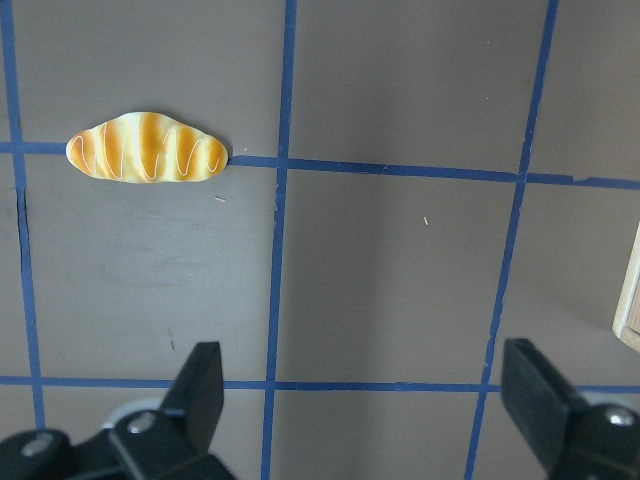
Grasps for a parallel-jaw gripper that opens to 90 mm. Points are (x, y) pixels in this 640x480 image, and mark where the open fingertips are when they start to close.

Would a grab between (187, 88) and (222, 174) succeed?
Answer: No

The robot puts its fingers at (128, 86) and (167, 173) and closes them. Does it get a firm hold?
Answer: No

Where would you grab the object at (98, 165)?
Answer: [[147, 99], [156, 192]]

